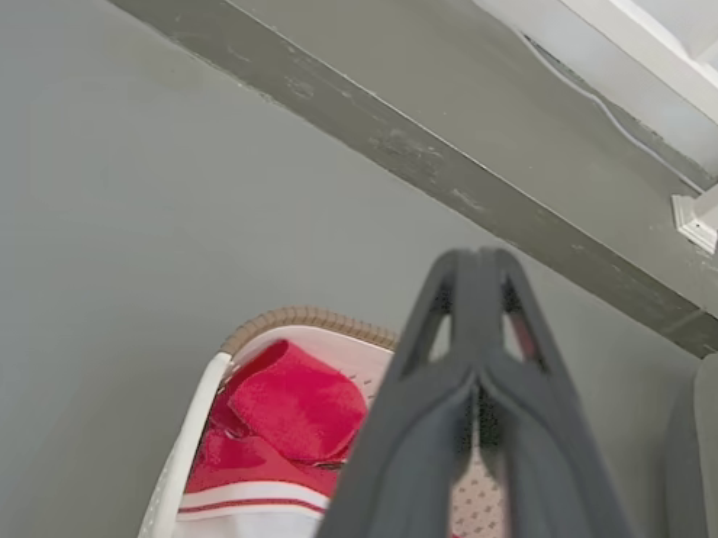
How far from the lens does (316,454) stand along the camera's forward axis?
0.47 metres

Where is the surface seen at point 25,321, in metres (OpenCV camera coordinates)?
(-0.227, 0.035, 0.518)

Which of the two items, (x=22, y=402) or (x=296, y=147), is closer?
(x=22, y=402)

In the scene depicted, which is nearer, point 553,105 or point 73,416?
point 73,416

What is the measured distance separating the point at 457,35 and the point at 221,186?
39.4 cm

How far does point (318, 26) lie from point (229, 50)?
9.3 centimetres

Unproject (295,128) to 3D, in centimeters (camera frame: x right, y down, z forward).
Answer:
(-6.5, -14.7, 74.7)

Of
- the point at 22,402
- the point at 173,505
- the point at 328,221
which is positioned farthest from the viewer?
the point at 328,221

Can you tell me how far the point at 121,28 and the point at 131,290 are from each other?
11.17 inches

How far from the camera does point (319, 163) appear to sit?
0.74 meters

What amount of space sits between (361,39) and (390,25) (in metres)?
0.06

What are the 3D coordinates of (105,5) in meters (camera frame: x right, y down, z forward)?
(-0.241, -0.254, 0.698)

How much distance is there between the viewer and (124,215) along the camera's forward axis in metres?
0.60

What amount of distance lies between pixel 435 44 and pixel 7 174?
1.602 feet

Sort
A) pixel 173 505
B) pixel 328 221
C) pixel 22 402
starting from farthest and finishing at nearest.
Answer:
pixel 328 221, pixel 22 402, pixel 173 505

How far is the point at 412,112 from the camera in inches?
29.15

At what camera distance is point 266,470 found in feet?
1.44

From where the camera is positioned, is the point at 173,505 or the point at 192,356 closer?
the point at 173,505

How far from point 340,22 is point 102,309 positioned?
39.7cm

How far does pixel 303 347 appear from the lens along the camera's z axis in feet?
1.56

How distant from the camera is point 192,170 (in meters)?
0.65

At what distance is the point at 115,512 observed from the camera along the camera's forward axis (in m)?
0.49

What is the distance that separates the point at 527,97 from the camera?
0.88 m
